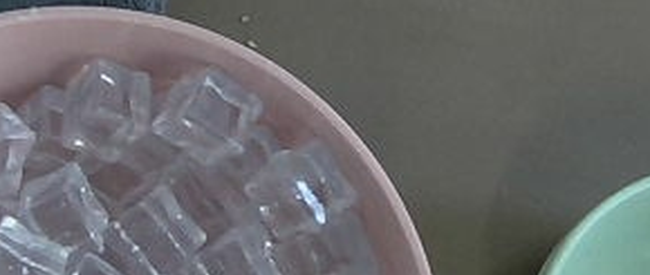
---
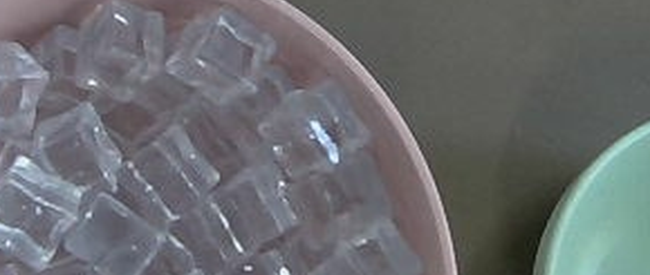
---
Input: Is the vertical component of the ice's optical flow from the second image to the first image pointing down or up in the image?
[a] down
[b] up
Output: a
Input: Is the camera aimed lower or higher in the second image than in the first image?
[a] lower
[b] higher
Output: a
